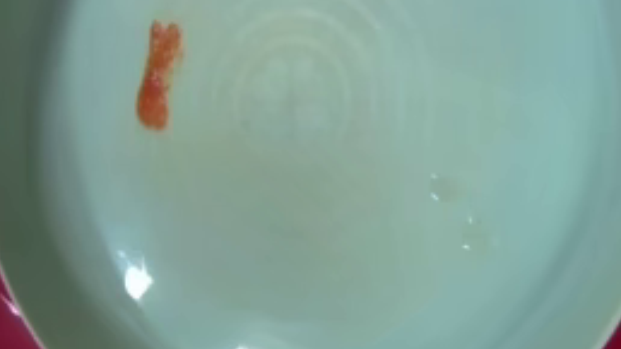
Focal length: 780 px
Prompt: Find the distance between the surface at (381, 152) and the camera. [meters]
Response: ~0.190 m

Prompt: The surface at (174, 321) nearer to the lens than the surface at (533, 292)?
Response: no

Prompt: Does the surface at (27, 172) lie beyond 0.1 m of the camera?
Response: yes

Prompt: Give the 3D distance separating the surface at (294, 234) and the surface at (381, 152). [meters]
Response: ~0.031 m

Prompt: Distance of the surface at (75, 61) from the lens in meters?
Response: ~0.226 m

